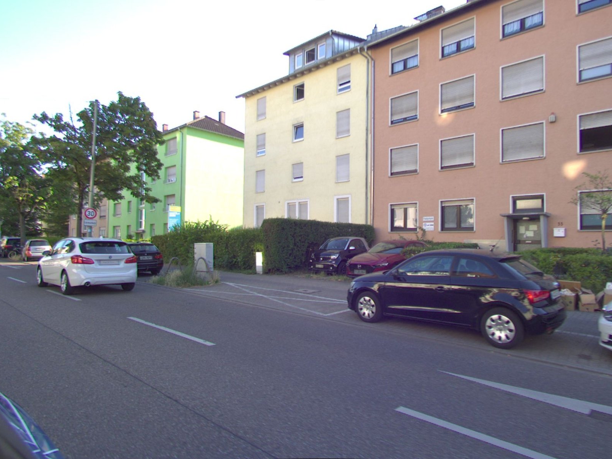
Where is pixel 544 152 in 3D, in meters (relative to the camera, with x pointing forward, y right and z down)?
(15.46, 9.93, -3.12)

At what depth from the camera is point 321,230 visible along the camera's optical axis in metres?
17.4

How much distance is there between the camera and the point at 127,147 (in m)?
22.7

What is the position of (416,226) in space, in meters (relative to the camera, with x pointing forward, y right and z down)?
(19.68, 5.78, -0.14)

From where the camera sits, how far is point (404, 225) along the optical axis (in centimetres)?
2011

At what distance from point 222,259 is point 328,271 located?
5993mm

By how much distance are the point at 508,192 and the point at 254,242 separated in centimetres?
1132

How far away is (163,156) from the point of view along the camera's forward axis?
3894 cm

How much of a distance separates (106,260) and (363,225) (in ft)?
42.8

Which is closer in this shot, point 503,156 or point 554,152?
point 554,152

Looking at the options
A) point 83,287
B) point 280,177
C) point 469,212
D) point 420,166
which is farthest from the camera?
point 280,177

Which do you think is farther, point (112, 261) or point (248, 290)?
point (248, 290)

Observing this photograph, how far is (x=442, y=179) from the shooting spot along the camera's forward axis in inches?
730

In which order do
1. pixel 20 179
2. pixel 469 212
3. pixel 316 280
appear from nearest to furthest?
pixel 316 280
pixel 469 212
pixel 20 179

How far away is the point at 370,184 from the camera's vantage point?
70.5ft

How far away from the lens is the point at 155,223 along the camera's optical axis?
3974 cm

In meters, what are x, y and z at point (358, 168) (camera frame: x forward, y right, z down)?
(22.15, 3.09, -3.43)

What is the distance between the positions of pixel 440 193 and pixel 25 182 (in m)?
29.6

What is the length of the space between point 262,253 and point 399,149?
9.65m

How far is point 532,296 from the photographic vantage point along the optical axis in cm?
530

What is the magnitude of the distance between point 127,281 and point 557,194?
1589 centimetres

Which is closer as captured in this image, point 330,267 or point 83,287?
point 83,287

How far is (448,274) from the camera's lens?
6.15 metres
